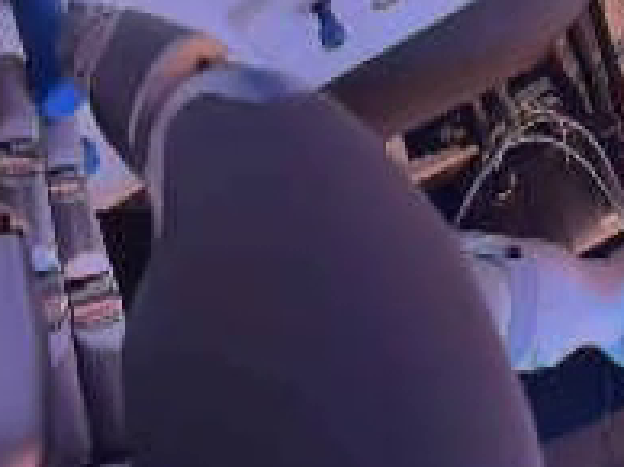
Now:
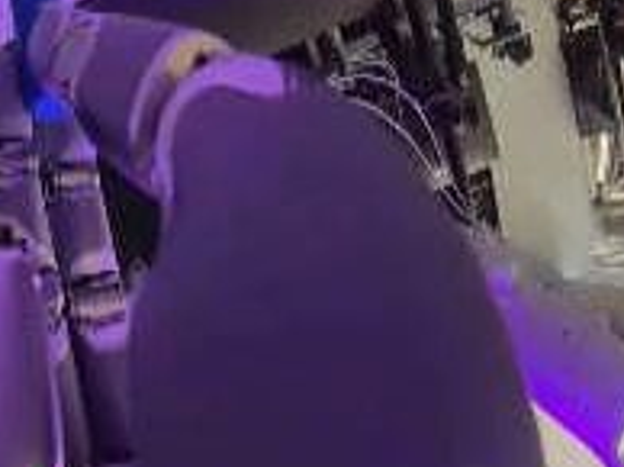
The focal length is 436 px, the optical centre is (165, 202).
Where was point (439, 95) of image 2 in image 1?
[609, 128]
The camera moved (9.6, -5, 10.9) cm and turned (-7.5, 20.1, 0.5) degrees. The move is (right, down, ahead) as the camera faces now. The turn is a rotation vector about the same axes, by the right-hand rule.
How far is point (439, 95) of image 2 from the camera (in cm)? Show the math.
Match in image 1: (609, 128)
Lens distortion: too large to triangulate
Depth ≈ 50.9 cm
